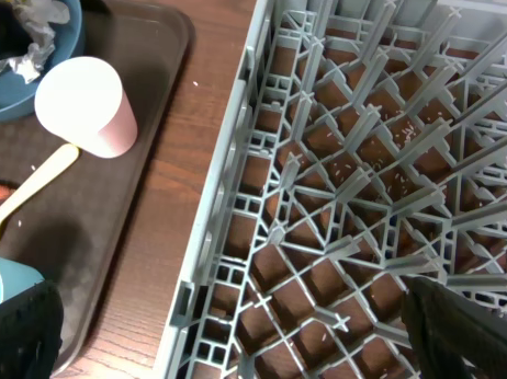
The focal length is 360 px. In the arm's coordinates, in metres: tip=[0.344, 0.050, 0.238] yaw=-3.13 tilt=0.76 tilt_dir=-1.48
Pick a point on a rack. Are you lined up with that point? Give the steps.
Rack: pixel (394, 149)
Where the gripper would land if lowered vertically: (245, 304)
Offset right in the image: about 0.146 m
Offset up in the image: about 0.142 m
Image right, in the arm's axes = (cos(yaw), sin(yaw)) = (cos(-3.13), sin(-3.13)) = (-1.000, -0.012)
Image up, in the arm's axes = (-sin(yaw), cos(yaw)) = (0.012, -1.000)
Move = offset right * image right + offset up * image up = 0.146 * (-1.000, -0.012) + 0.142 * (0.012, -1.000) = (-0.144, -0.144) m
Target = tip + move = (0.344, 0.050) + (-0.144, -0.144) = (0.200, -0.094) m
Distance to move = sqrt((-0.144)^2 + (-0.144)^2) = 0.204 m
Lined up (within 0.02 m)? 0.204 >= 0.02, so no
